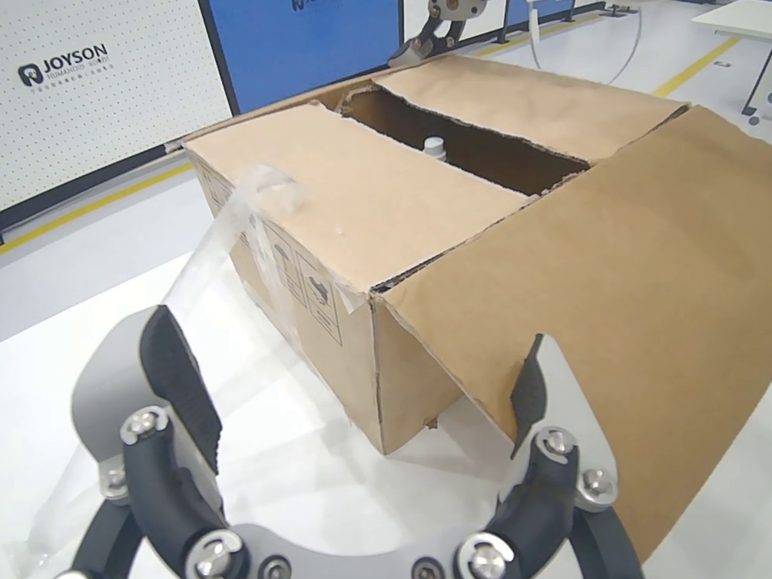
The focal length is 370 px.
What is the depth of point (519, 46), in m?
3.215
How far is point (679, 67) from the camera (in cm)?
268.1
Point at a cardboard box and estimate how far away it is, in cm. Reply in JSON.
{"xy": [632, 228], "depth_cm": 17.2}
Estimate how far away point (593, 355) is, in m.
0.137
